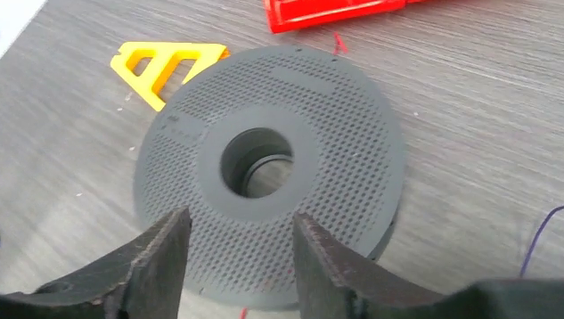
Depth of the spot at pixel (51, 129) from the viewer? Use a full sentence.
The scene depth at the spot at pixel (51, 129) is 42.5 cm.
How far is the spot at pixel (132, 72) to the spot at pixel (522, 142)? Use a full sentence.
The vector from the spot at pixel (132, 72) to the spot at pixel (522, 142) has a length of 37.0 cm.
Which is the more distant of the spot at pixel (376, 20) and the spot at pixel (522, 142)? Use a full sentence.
Between the spot at pixel (376, 20) and the spot at pixel (522, 142), the object deeper in the scene is the spot at pixel (376, 20).
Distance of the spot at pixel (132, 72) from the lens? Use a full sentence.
Along the camera's viewing axis, the spot at pixel (132, 72) is 41.3 cm out.
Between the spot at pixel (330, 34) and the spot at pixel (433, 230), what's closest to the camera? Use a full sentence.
Comparing how far the spot at pixel (330, 34) and the spot at pixel (433, 230) are from the camera, the nearer is the spot at pixel (433, 230).
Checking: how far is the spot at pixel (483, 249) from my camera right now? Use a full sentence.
The estimated depth of the spot at pixel (483, 249) from the camera is 28.2 cm.
